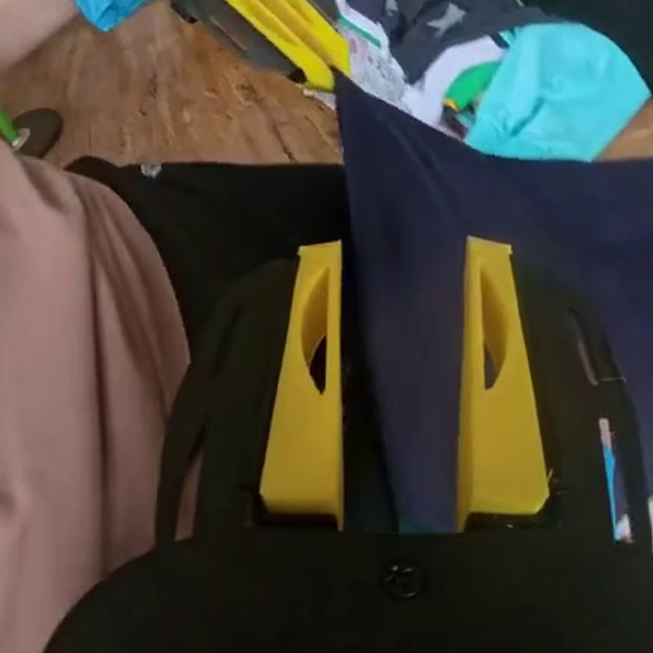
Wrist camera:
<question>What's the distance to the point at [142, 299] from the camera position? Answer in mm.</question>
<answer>256mm</answer>
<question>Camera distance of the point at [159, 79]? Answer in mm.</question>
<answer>1689mm</answer>
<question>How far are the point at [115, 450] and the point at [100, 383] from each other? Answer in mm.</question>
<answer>35mm</answer>
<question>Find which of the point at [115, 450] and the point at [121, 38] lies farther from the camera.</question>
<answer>The point at [121, 38]</answer>
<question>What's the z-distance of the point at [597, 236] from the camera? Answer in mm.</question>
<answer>426mm</answer>
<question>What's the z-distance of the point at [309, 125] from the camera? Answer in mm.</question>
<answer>1444mm</answer>
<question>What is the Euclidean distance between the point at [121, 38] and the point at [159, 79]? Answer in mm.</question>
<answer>670mm</answer>
